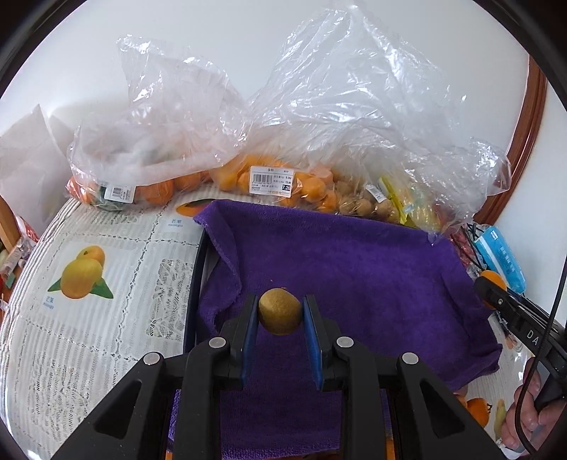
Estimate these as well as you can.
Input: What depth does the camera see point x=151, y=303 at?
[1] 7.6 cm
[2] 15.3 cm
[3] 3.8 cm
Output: [2]
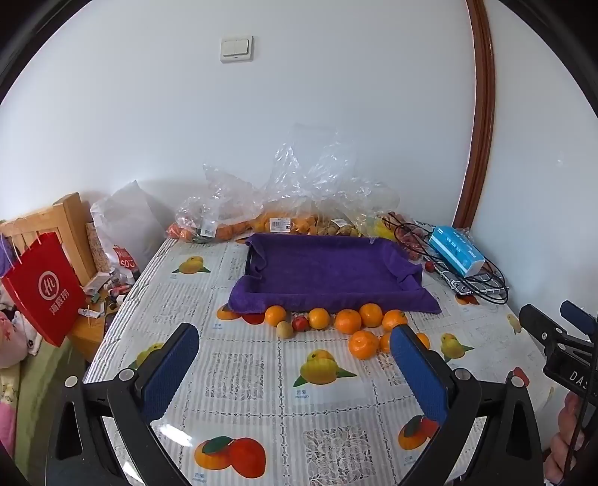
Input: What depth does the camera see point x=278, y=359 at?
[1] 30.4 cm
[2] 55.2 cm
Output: [1]
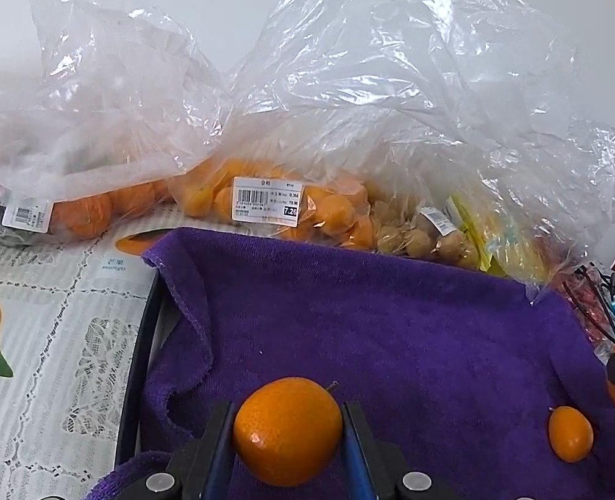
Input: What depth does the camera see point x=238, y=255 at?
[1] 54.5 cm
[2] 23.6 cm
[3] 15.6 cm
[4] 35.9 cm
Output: [2]
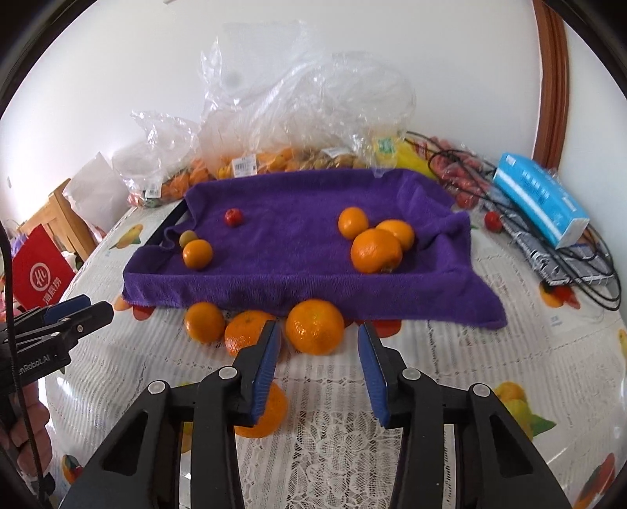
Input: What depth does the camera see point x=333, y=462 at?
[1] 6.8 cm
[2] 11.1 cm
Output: [2]
